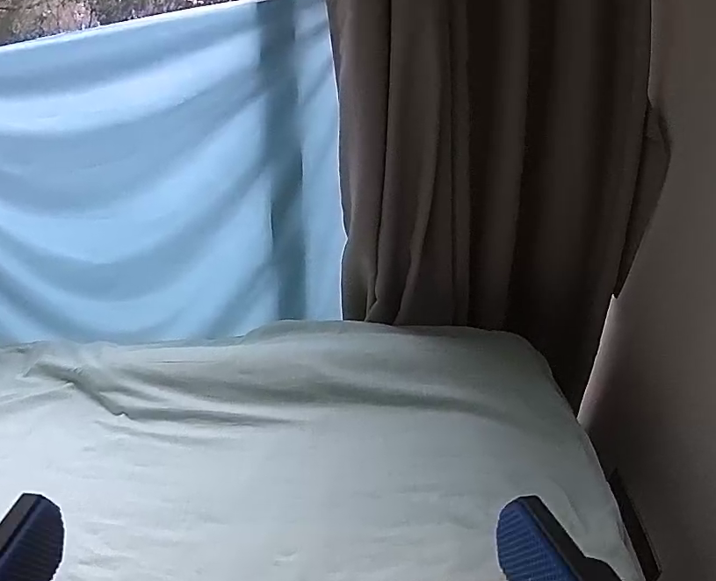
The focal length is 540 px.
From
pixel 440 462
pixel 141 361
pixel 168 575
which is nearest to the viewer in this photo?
pixel 168 575

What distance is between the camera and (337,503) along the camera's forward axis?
2.166 ft

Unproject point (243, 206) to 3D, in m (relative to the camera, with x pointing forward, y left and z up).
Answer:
(1.086, 0.229, 0.173)

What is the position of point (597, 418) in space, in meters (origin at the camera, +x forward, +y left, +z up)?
(1.016, -0.498, -0.246)

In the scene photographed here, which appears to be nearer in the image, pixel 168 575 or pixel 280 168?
pixel 168 575

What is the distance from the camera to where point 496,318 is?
103.9cm

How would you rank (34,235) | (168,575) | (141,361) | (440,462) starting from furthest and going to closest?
1. (34,235)
2. (141,361)
3. (440,462)
4. (168,575)

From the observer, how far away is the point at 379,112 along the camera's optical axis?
0.813 meters

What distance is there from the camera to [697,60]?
655 millimetres

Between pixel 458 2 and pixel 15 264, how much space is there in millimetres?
1069

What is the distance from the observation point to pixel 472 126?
880 mm

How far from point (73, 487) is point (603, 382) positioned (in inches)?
37.94

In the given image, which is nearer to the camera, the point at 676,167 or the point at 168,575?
the point at 168,575

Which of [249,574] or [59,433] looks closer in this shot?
[249,574]

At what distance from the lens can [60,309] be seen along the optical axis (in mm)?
1138

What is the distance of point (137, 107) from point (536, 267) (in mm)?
831

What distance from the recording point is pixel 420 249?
91.3 cm

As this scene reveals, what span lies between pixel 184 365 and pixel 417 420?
38.3 centimetres

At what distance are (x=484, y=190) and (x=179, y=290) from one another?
2.221 ft

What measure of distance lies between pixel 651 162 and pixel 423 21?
44.3 cm

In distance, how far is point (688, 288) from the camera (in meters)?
0.743

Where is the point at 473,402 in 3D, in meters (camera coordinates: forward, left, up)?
(0.816, -0.180, -0.169)

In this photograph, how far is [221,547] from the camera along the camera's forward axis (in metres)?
0.593
